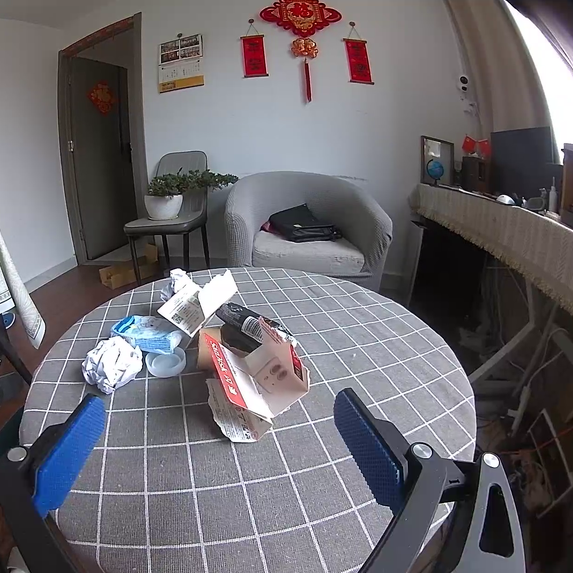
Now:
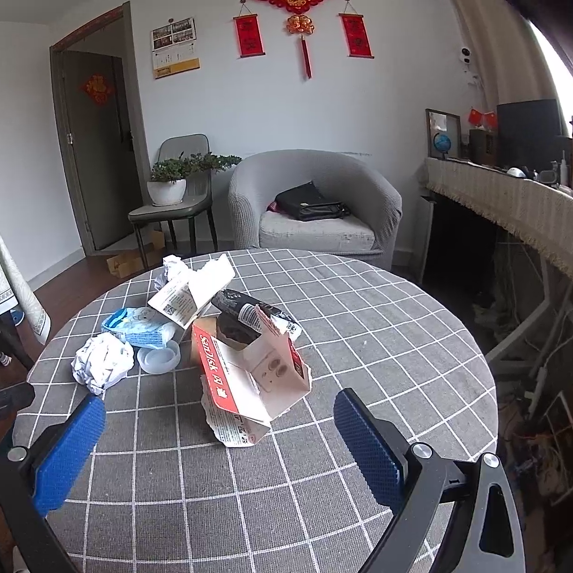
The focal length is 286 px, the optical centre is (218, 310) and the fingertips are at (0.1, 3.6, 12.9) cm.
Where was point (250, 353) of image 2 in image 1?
[252, 360]
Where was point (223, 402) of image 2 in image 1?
[235, 398]
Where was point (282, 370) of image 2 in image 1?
[282, 374]
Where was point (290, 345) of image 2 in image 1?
[292, 352]
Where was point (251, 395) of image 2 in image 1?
[255, 395]
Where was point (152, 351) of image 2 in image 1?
[160, 357]
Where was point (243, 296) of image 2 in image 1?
[245, 310]
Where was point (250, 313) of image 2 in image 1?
[253, 324]
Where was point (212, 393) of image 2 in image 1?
[225, 390]
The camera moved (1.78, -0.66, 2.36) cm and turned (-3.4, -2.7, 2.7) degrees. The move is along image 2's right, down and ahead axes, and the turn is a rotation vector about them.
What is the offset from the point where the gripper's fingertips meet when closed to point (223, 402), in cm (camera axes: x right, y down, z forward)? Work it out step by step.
Same point in image 1: (235, 398)
Lens distortion: small
Without the rotation = (235, 398) rotated by (3.4, 2.7, -2.7) degrees = (252, 379)
Disparity in x = 252 − 223 = 29 px
Pixels from centre = 252 − 218 = 34 px
Depth = (focal length × move right − pixels from centre × move ahead) ÷ disparity = (286 × 1.78 − 34 × 2.36) ÷ 29 = (509.08 − 80.24) ÷ 29 = 428.84 ÷ 29 = 14.8 cm
Right of the camera = (x − centre x) × depth ÷ focal length = (223 − 218) × 14.8 ÷ 286 = 0.3 cm
Down from the camera = (y − centre y) × depth ÷ focal length = (402 − 310) × 14.8 ÷ 286 = 4.8 cm
Offset = (right, down, depth) − fingertips = (0.3, 4.8, 14.8) − (0.1, 3.6, 12.9) = (0.2, 1.2, 1.9) cm
Between the fingers? maybe
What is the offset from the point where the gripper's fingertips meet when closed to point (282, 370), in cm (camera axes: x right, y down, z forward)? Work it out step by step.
Same point in image 1: (282, 374)
Lens distortion: too large to triangulate
Estimated depth ≈ 18.4 cm
Right of the camera ≈ 4.2 cm
Down from the camera ≈ 4.0 cm
Offset = (right, down, depth) − fingertips = (4.2, 4.0, 18.4) − (0.1, 3.6, 12.9) = (4.1, 0.4, 5.5) cm
Between the fingers? no
